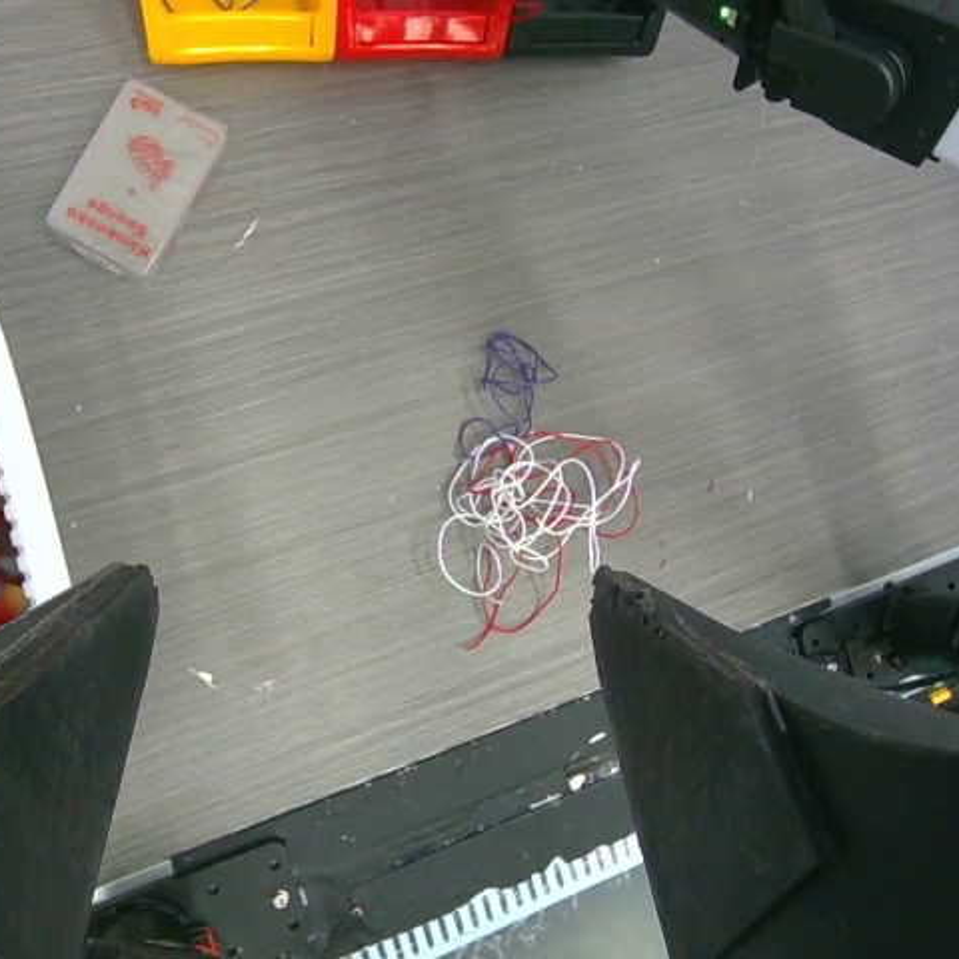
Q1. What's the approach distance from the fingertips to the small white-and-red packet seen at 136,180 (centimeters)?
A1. 37.4cm

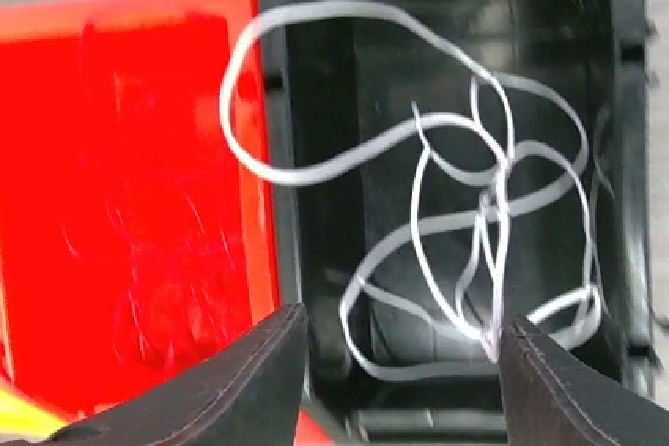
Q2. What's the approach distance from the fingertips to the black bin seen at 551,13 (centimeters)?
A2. 12.9cm

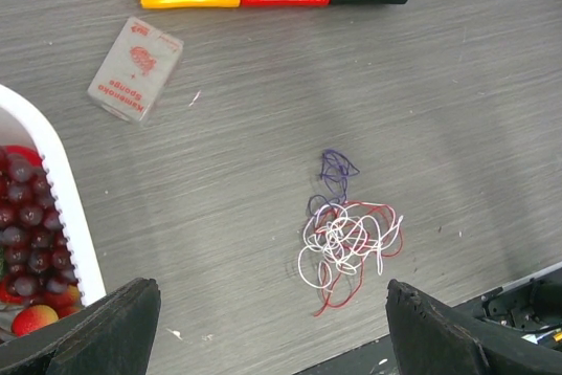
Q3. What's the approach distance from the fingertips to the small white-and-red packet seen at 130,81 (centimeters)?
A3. 36.1cm

